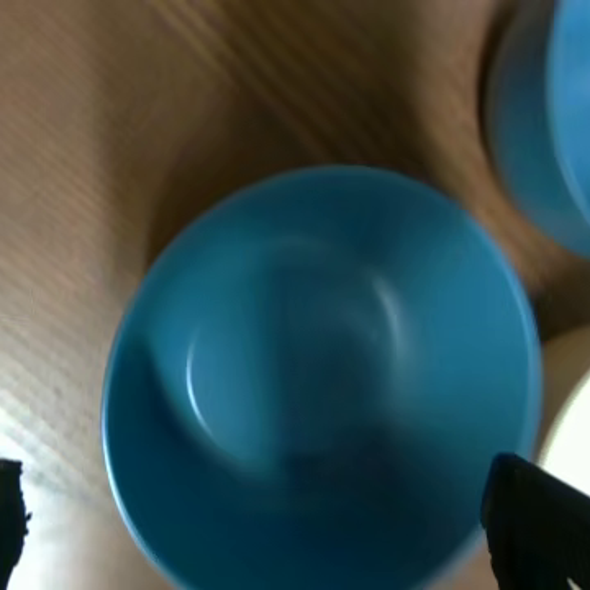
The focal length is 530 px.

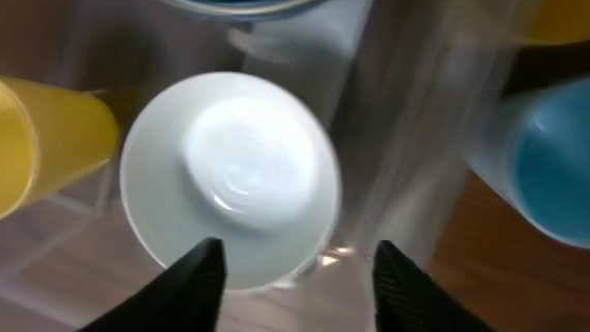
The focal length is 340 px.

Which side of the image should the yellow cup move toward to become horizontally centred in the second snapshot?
right
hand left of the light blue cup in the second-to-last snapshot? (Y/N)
Y.
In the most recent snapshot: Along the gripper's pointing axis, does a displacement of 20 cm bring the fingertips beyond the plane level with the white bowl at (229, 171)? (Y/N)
Y.
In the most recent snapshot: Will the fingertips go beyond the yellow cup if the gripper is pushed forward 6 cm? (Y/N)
N.
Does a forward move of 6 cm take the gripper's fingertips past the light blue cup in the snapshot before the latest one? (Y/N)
N.
